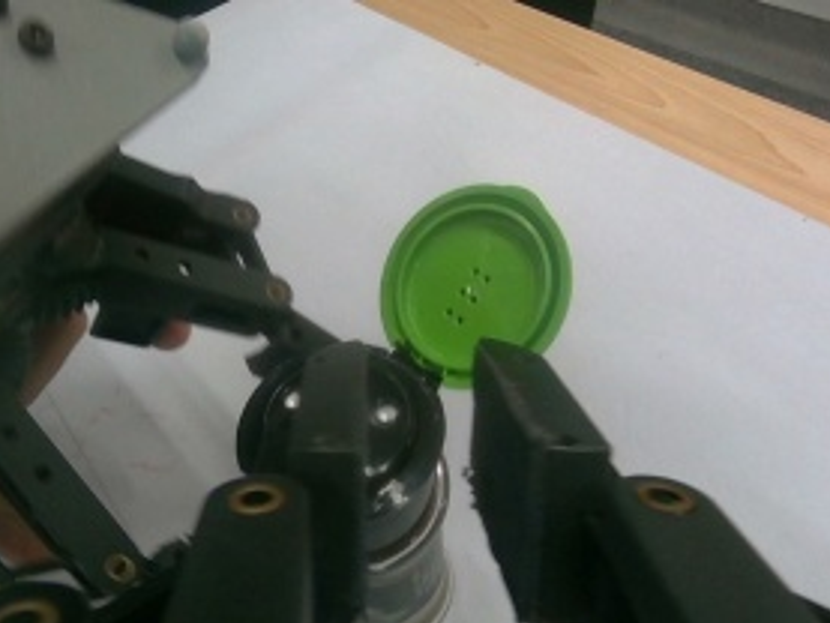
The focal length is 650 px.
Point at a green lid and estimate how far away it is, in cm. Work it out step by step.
Location: (474, 286)
Opposite edges: (385, 324), (561, 240)
Apparent size = √((561 − 385)² + (324 − 240)²) = 195 px
Real size ≈ 3.8 cm
Depth = focal length × real size ÷ apparent size = 650 × 3.8 ÷ 195 = 12.7 cm
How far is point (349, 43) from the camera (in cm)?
40.6
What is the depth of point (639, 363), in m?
0.246
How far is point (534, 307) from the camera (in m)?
0.121
